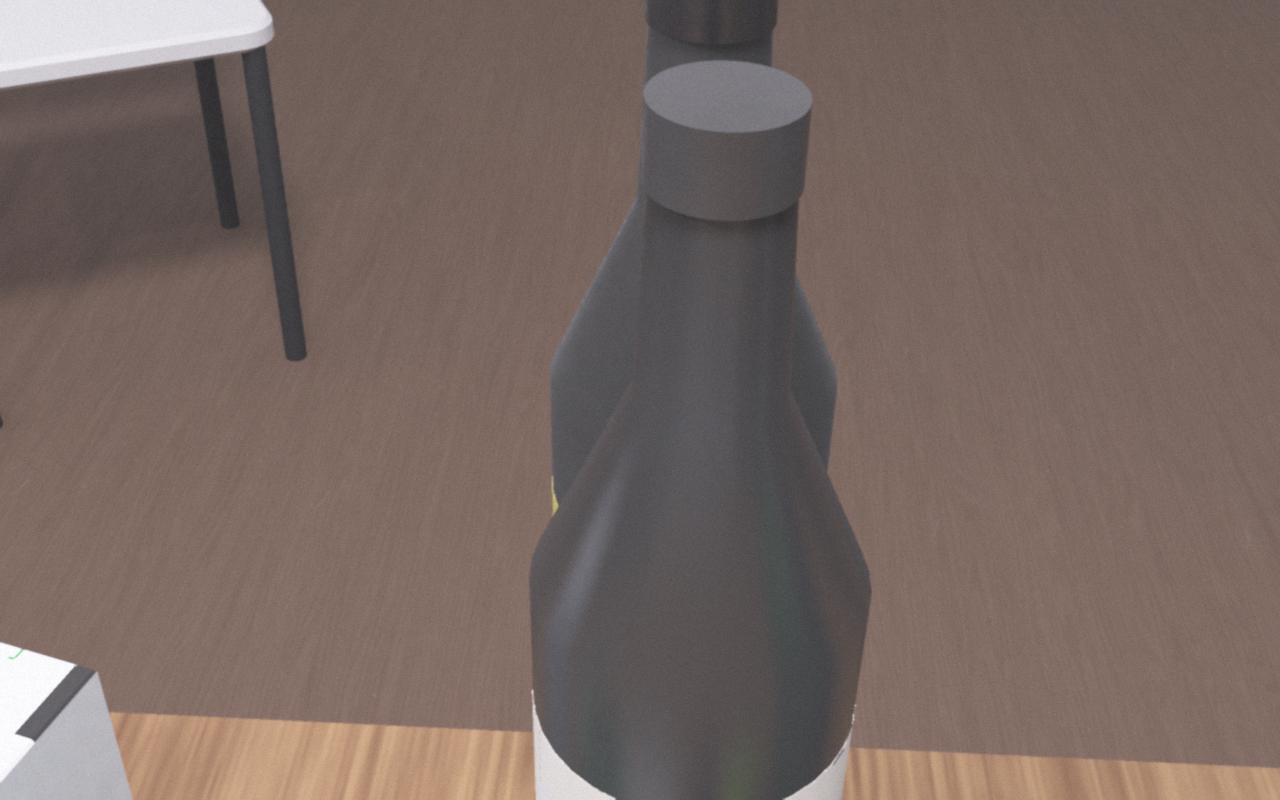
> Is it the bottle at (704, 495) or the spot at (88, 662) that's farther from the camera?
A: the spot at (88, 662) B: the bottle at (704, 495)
A
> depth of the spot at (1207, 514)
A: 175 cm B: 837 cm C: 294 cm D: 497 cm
A
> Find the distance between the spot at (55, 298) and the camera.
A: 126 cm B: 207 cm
B
